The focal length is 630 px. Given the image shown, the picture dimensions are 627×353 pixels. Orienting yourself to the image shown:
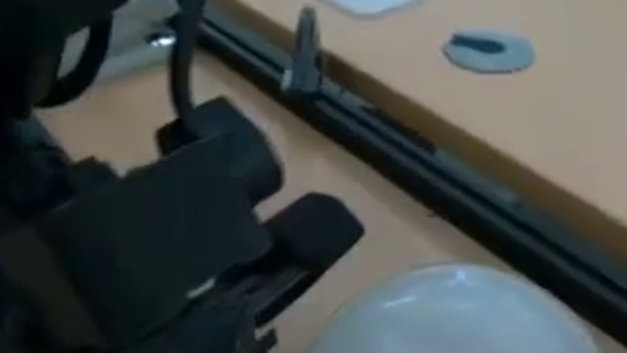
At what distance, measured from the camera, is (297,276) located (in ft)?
0.715

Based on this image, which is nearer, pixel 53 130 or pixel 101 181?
pixel 101 181

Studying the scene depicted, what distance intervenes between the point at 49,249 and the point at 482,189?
0.240m

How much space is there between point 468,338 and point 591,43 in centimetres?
45.1

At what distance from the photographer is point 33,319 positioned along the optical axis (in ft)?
0.514

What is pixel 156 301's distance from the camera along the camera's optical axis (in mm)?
142

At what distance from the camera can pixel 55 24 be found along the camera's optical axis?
0.467ft

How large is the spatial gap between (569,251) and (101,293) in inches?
8.97

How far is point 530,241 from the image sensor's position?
0.302 metres

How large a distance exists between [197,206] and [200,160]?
11 millimetres

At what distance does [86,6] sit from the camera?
0.148m

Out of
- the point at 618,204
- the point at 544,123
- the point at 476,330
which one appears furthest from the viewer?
the point at 544,123

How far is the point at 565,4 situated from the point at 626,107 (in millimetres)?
168

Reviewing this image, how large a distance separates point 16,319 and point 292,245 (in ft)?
0.285

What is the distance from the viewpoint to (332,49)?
1.591 feet

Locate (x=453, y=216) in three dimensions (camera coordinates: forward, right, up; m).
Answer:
(0.330, 0.075, -0.021)

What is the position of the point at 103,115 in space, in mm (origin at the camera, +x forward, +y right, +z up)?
(424, -133, 39)

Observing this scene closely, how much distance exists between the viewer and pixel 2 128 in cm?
17.1

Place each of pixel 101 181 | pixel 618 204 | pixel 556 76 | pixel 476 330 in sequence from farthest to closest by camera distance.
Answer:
1. pixel 556 76
2. pixel 618 204
3. pixel 101 181
4. pixel 476 330

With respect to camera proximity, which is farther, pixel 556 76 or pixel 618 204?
pixel 556 76

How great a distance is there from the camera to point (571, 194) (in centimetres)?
34.1

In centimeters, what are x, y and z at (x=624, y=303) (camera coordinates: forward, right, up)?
(26.7, 14.0, -5.7)

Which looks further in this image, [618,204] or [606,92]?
[606,92]
